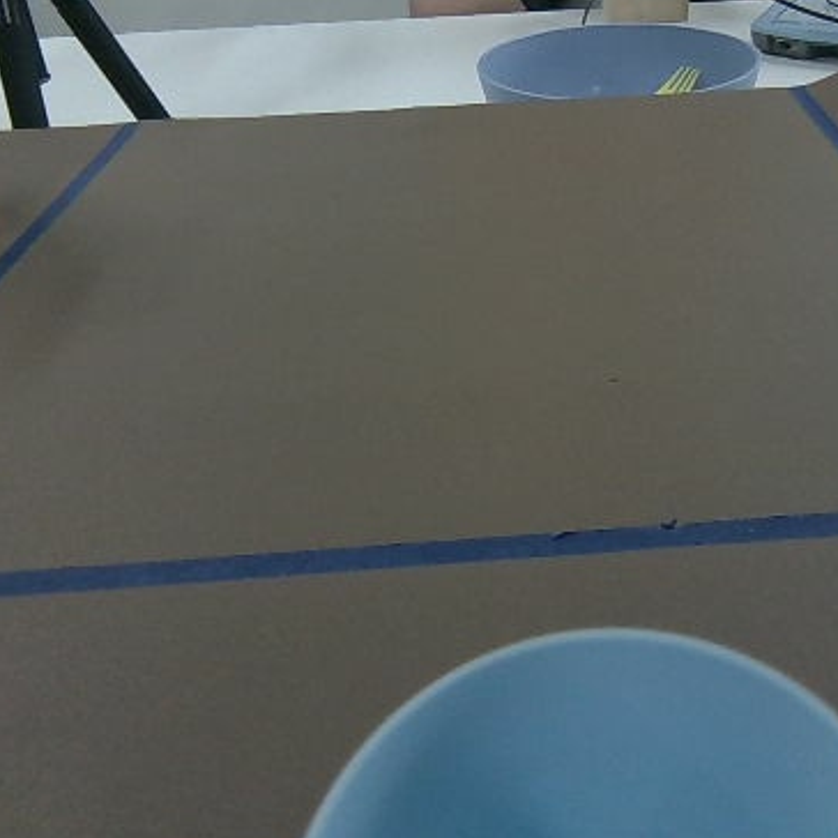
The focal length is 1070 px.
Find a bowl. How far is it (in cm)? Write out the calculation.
Location: (599, 61)
Edge pixels: (477, 67), (758, 52)
Apparent span = √((758 − 477)² + (67 − 52)²) = 281 px
True span ≈ 19.8 cm
Distance = focal length × true span ÷ apparent span = 1070 × 19.8 ÷ 281 = 75.4 cm
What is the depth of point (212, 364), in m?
0.392
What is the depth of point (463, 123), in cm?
62.0
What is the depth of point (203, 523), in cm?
31.3
